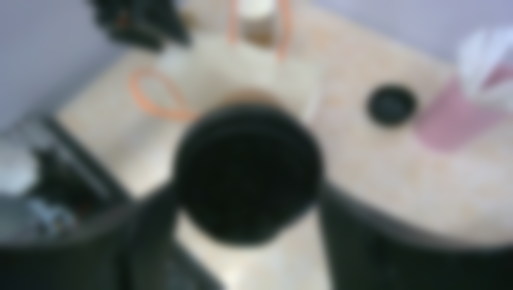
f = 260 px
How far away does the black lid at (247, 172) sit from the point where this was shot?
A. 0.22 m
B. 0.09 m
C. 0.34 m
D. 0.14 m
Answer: D
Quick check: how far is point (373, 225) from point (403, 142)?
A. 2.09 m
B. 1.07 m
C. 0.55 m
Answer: C
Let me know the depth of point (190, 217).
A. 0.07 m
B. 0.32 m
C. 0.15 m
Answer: C
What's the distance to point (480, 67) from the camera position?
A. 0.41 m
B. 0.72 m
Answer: A
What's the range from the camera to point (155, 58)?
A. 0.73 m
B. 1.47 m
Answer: A
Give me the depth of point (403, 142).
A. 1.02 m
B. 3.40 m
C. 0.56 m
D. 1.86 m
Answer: C
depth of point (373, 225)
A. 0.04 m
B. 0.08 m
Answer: B
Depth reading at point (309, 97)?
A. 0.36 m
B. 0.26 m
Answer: A
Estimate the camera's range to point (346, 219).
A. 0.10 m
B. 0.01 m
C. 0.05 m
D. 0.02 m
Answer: A
